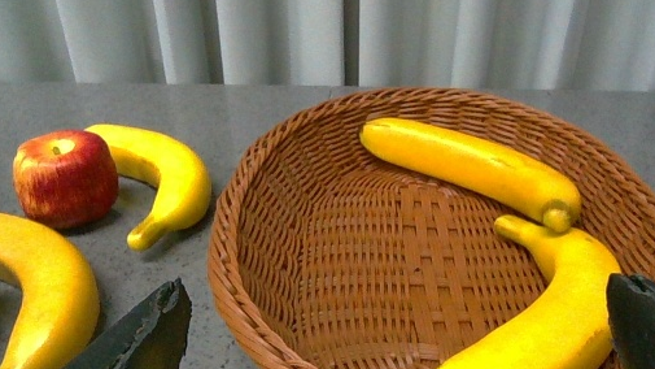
What is the depth gap between the gripper fingertips and the straight banana @ x=470, y=165, along the approach direction only (centimetres)? Roughly is fine.
About 26cm

Give me the range from the camera to the bent banana @ x=535, y=342. [centimetres] Roughly is fine.
About 23cm

If the end effector should aim straight at the bent banana @ x=535, y=342, what in-plane move is needed (centimetres)? Roughly is fine.
8cm to the right / 11cm down

Gripper needs to go left or right to reach the straight banana @ x=470, y=165?
Right

